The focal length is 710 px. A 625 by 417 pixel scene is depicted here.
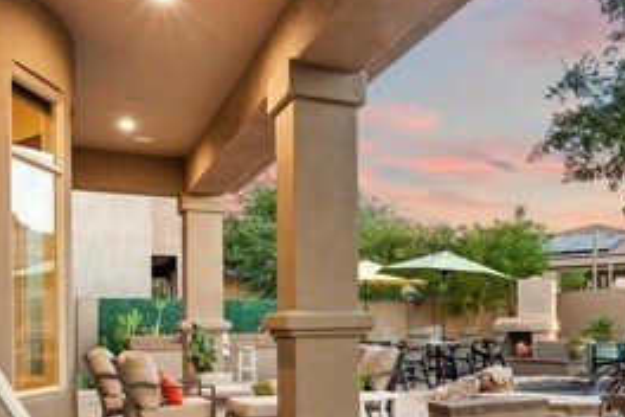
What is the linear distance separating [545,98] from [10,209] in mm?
3900

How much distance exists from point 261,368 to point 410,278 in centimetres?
356

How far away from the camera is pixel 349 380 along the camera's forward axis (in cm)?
536

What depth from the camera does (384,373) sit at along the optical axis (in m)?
8.04

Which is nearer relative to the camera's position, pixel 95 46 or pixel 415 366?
pixel 95 46

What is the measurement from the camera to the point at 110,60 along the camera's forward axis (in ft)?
24.2

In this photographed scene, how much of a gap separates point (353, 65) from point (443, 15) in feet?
2.65

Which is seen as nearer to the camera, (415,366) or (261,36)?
(261,36)

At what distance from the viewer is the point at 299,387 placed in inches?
206

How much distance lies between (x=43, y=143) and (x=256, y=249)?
63.5ft

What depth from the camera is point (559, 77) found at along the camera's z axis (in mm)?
4768

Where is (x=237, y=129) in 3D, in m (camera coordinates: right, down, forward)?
(-0.68, -0.75, 7.59)

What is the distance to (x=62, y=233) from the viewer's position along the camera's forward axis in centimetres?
684

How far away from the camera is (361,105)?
221 inches

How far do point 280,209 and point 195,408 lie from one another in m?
2.01

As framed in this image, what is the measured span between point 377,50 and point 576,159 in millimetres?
1612

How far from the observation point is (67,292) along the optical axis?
6.85 meters

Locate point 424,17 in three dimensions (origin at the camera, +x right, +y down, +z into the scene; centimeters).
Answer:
(78, -125, 487)

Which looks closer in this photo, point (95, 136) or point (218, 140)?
point (218, 140)

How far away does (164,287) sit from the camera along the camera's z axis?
83.9 ft

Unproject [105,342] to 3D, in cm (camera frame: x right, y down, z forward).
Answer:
(-450, 310, 1709)

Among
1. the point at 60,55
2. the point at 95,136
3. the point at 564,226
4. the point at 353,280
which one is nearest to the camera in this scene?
the point at 353,280

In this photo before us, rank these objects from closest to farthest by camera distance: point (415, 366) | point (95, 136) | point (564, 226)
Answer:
point (95, 136)
point (415, 366)
point (564, 226)
